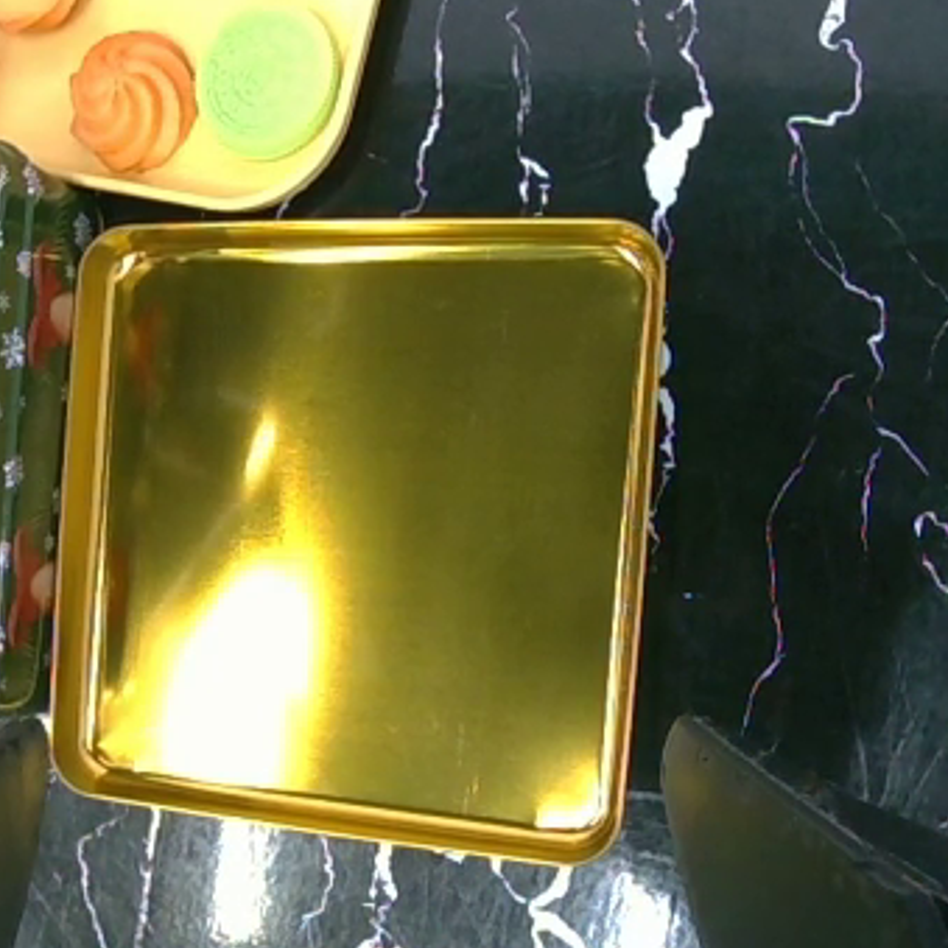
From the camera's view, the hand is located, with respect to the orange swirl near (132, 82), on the right.
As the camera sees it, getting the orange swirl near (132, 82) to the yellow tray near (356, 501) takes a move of 6.7 cm right, 12.5 cm down and 0.0 cm back.
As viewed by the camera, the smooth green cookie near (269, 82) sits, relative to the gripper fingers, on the left.
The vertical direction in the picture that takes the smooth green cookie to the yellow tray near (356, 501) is down.
